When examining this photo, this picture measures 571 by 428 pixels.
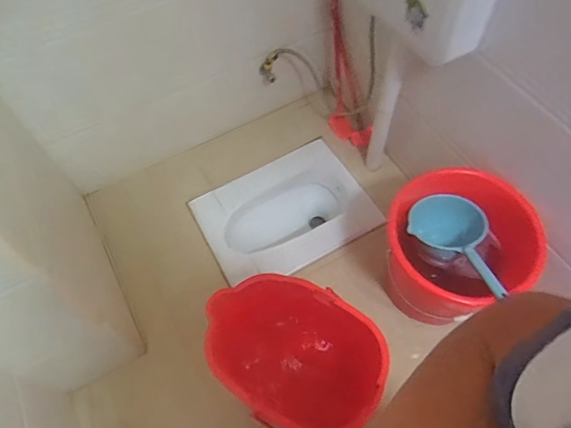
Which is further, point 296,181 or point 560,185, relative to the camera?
point 296,181

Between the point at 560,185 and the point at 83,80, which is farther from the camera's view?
the point at 83,80

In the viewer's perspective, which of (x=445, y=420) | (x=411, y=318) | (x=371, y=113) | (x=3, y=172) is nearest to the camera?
(x=445, y=420)

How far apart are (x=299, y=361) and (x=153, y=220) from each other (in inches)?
27.04

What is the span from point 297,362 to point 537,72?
889mm

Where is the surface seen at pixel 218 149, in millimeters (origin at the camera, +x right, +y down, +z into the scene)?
(-246, -238, 1637)

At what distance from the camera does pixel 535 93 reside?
0.953 metres

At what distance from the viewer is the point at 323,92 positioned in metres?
1.650

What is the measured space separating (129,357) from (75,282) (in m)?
0.292

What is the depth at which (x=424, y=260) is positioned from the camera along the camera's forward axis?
1.196 meters

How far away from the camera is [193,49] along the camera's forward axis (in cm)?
149.5

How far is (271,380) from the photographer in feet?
3.744

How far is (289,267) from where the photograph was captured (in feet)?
4.687

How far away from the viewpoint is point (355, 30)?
1.382 m

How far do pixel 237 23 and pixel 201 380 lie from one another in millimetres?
1154

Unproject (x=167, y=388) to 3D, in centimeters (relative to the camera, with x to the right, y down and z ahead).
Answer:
(-33.5, 49.6, 126.6)

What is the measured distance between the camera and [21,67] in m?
1.191

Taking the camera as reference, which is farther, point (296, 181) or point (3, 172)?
point (296, 181)

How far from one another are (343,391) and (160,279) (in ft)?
2.109

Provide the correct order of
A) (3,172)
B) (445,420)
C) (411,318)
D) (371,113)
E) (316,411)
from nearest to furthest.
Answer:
1. (445,420)
2. (3,172)
3. (316,411)
4. (411,318)
5. (371,113)

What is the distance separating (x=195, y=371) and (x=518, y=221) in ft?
3.183

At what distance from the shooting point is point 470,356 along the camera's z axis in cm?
28.9

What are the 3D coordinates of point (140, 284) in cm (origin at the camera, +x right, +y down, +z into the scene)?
(-45.1, 22.0, 138.0)
